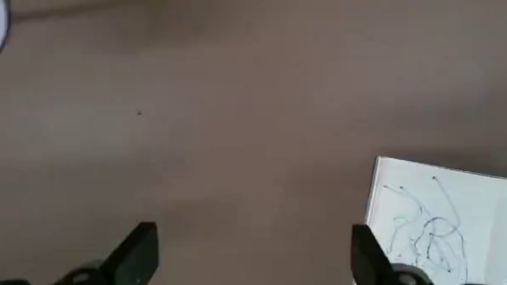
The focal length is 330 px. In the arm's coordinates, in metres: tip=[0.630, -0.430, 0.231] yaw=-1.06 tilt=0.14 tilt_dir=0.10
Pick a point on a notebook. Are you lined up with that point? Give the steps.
Notebook: at (464, 226)
Going straight down, the gripper lands at: (259, 164)
Offset right in the image ≈ 0.236 m
Offset up in the image ≈ -0.072 m
Image right, in the arm's axes = (cos(yaw), sin(yaw)) = (cos(-1.06), sin(-1.06)) = (0.489, -0.872)
Image up, in the arm's axes = (-sin(yaw), cos(yaw)) = (0.872, 0.489)
Move = offset right × image right + offset up × image up = 0.236 × (0.489, -0.872) + (-0.072) × (0.872, 0.489) = (0.053, -0.241) m
New position = tip + move = (0.630, -0.430) + (0.053, -0.241) = (0.683, -0.671) m
Length of the move = √(0.053² + (-0.241)²) = 0.247 m
Lined up (within 0.02 m)? 0.247 ≥ 0.02, so no
